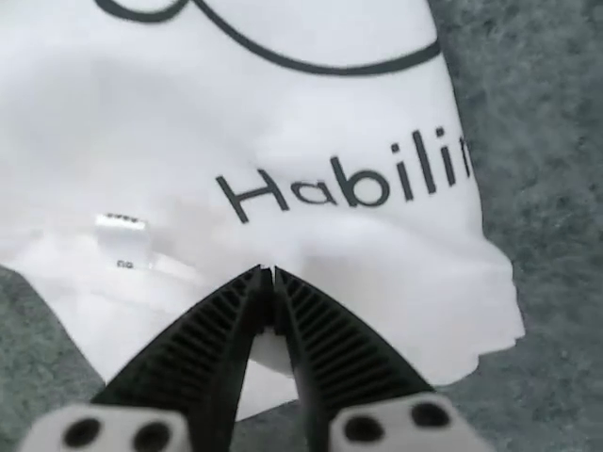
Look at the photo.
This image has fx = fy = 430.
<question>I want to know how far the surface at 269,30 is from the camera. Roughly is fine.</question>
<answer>Close to 13cm.</answer>
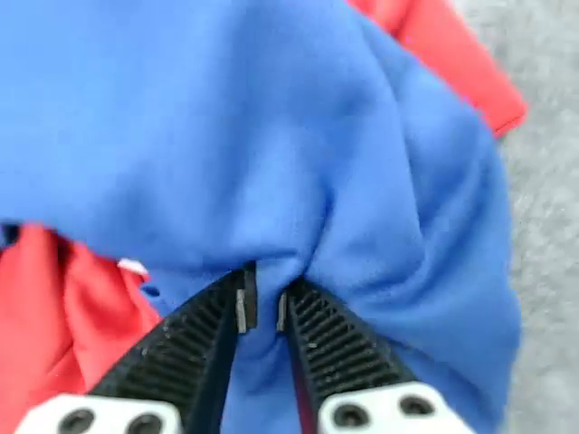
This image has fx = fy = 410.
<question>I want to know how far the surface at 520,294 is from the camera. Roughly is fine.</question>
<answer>Close to 16cm.</answer>
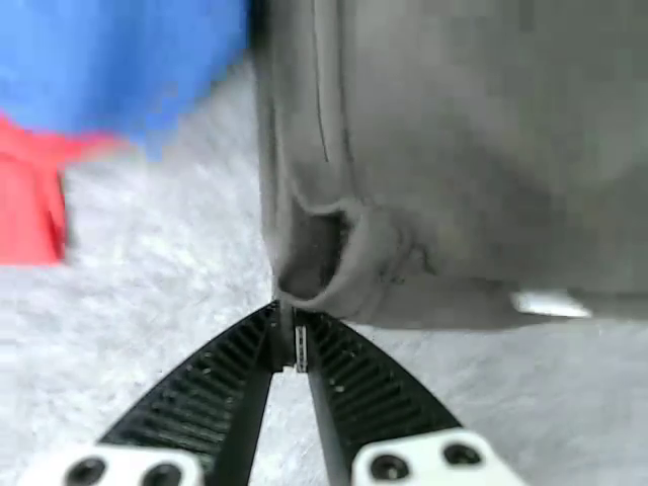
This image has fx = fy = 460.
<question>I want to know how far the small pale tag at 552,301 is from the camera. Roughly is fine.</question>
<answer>Close to 16cm.</answer>
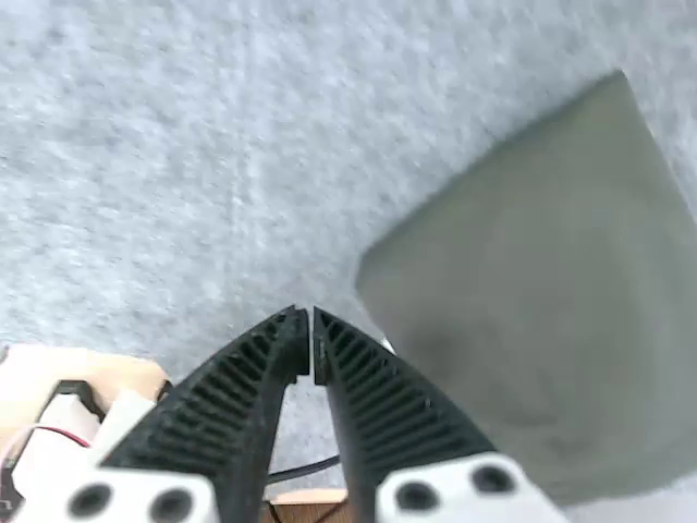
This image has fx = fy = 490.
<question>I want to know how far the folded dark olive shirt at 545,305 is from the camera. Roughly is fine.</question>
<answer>Close to 23cm.</answer>
